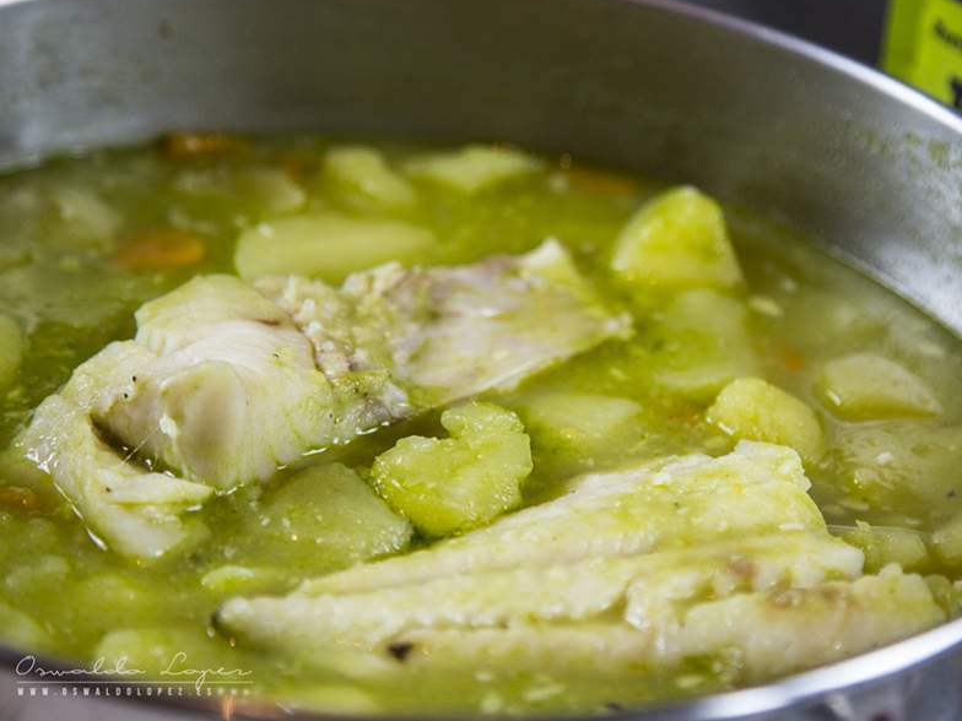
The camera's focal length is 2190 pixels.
### What's the span of the potato chunk seen at (x=325, y=247) along its longest direction? No need to be exact.
I'd put the potato chunk seen at (x=325, y=247) at 2 inches.

### Estimate the distance between the camera and the potato chunk seen at (x=325, y=247). No need to be exact.
Close to 22 inches.

### real length of the carrot piece seen at (x=161, y=250)? No need to be exact.
around 1 inch

### What distance separates the carrot piece seen at (x=161, y=250) from the camera? No need to be exact.
22 inches from the camera.

### Say how far the carrot piece seen at (x=161, y=250) is from the boiled potato seen at (x=914, y=466). No need to be exact.
About 8 inches.

